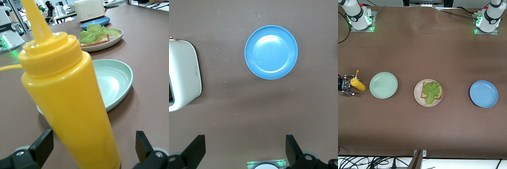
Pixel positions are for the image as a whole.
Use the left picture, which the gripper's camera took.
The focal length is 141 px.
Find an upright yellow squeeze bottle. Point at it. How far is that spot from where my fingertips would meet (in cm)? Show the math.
Where the fingertips would meet: at (95, 133), depth ≈ 16.4 cm
Upright yellow squeeze bottle: at (68, 99), depth ≈ 8.3 cm
Ahead = object depth − fingertip depth = 8.3 − 16.4 = -8.1 cm
Right of the fingertips ≈ -1.1 cm
Down from the fingertips ≈ -5.0 cm
Straight-line distance = √(ahead² + right² + down²) = √((-8.1)² + (-1.1)² + (-5.0)²) = 9.6 cm
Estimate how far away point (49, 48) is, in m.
0.074
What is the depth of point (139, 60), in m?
0.369
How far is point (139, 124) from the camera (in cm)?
20.1
